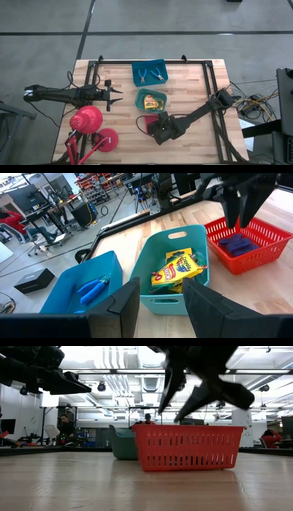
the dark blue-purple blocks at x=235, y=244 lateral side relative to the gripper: right
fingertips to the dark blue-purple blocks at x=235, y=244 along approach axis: 22.1 centimeters
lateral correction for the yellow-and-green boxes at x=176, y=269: right
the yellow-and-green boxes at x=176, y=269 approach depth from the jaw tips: 17.9 centimeters
